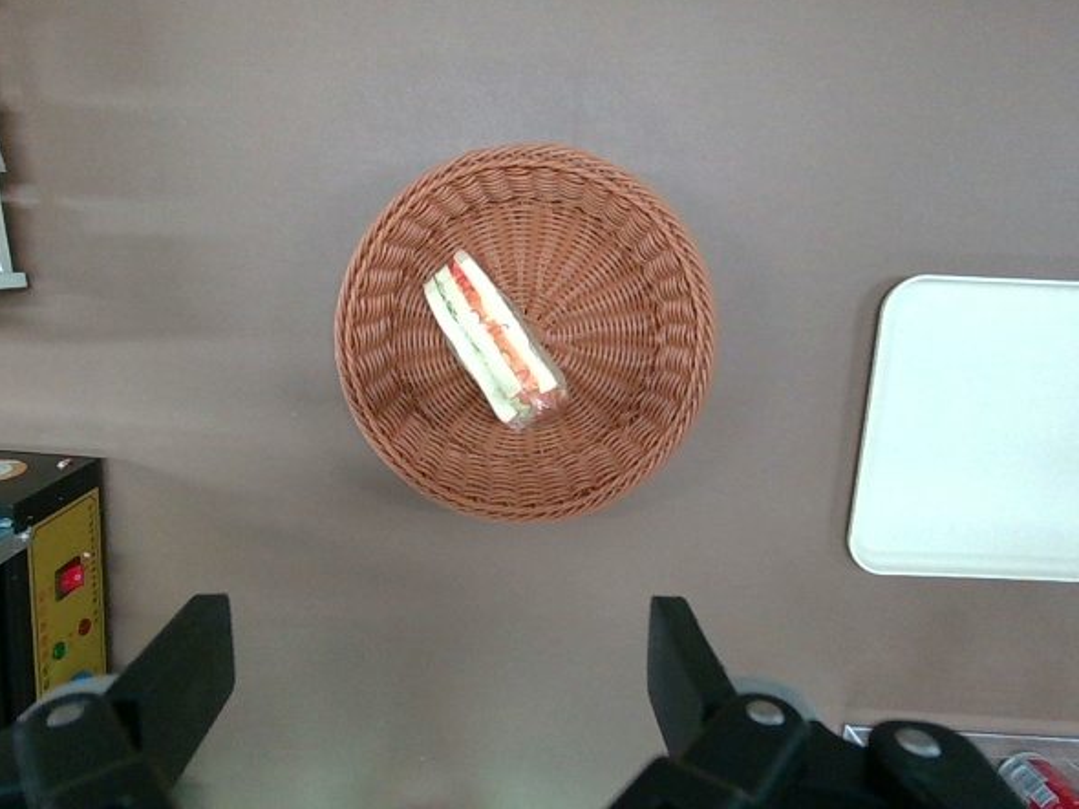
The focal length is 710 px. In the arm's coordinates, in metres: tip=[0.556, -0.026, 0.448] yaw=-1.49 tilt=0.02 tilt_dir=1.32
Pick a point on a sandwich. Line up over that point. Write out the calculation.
Sandwich: at (494, 341)
Where the gripper would land: (487, 379)
Error right in the picture ≈ 0.005 m
Error up in the picture ≈ 0.025 m
Picture right, in the arm's axes = (cos(yaw), sin(yaw)) = (cos(-1.49), sin(-1.49)) = (0.081, -0.997)
Picture up, in the arm's axes = (-sin(yaw), cos(yaw)) = (0.997, 0.081)
Move = error right × picture right + error up × picture up = 0.005 × (0.081, -0.997) + 0.025 × (0.997, 0.081) = (0.025, -0.003) m
New position = tip + move = (0.556, -0.026) + (0.025, -0.003) = (0.581, -0.029) m
Length of the move = √(0.025² + (-0.003)²) = 0.025 m
Lined up already (within 0.02 m)? 0.025 ≥ 0.02, so no
